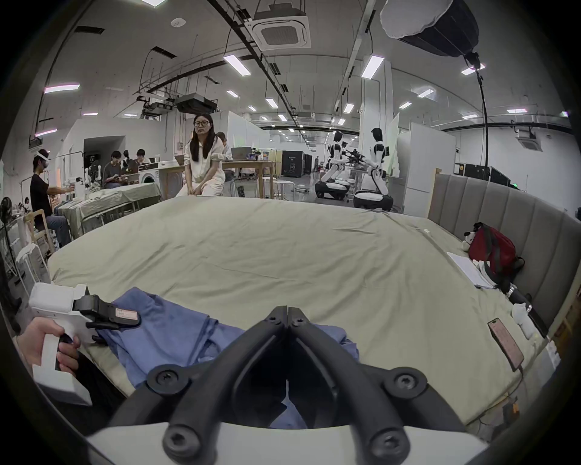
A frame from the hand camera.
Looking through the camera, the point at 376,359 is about 19.4 cm away.
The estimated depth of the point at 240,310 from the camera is 28.4 cm.
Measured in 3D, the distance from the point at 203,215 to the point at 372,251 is 75.7 cm.
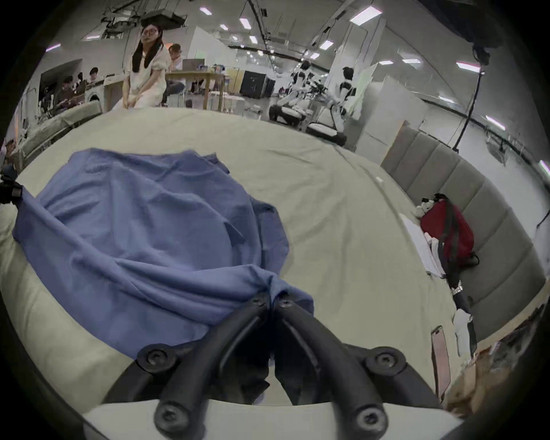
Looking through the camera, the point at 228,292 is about 11.5 cm away.
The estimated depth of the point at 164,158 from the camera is 27.9 cm.
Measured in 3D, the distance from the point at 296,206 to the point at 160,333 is 27.9 cm.
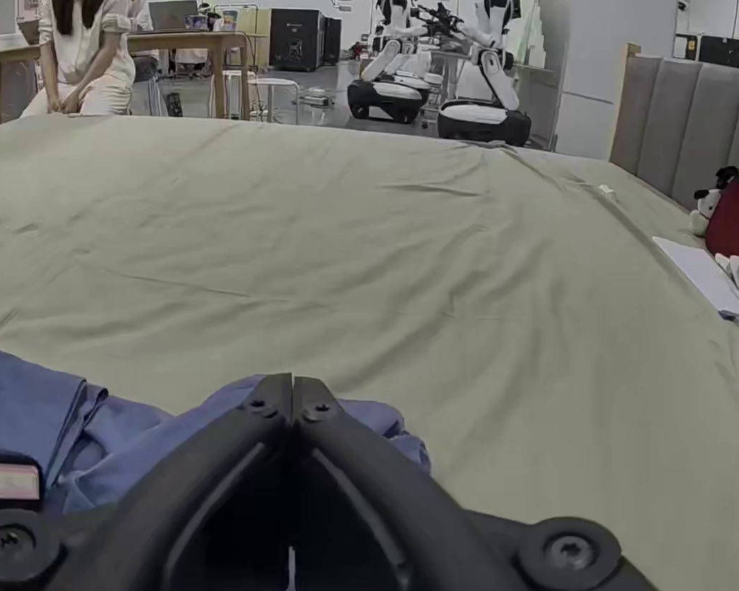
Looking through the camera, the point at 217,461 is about 7.4 cm away.
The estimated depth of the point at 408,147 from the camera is 95.6 cm.
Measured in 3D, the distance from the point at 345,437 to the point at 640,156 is 122.5 cm.
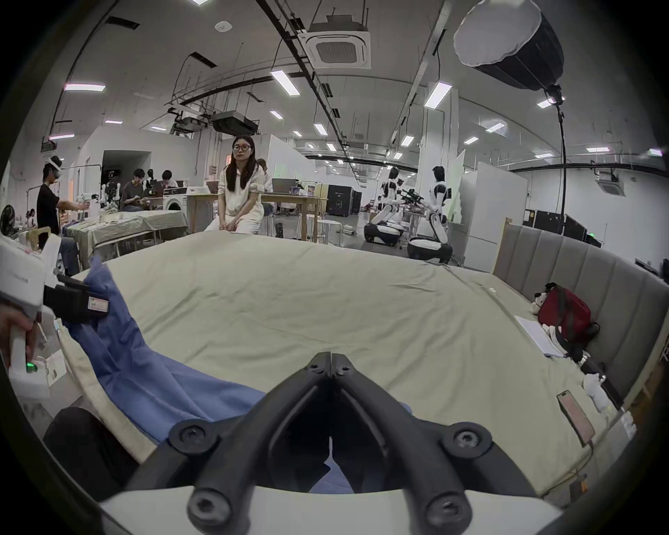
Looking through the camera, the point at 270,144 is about 587.7 cm away.
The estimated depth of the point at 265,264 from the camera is 73.4 cm.
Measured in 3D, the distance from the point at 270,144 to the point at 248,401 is 753.4 cm.
